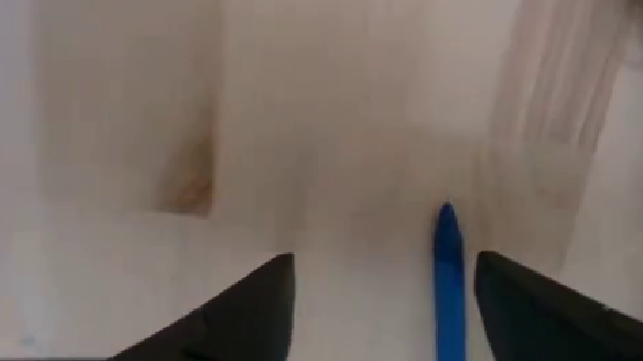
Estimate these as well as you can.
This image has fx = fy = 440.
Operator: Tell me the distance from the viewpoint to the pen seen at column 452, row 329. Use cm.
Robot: 11.9 centimetres
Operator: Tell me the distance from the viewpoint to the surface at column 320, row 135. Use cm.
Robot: 11.1 centimetres
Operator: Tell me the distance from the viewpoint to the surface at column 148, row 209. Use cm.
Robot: 12.0 centimetres
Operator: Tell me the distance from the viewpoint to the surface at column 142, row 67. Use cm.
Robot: 11.2 centimetres
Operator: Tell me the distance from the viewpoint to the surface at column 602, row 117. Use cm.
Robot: 10.3 centimetres
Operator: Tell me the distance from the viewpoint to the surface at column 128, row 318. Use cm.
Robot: 12.9 centimetres
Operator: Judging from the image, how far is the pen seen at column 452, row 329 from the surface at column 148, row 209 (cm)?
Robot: 8.9 centimetres
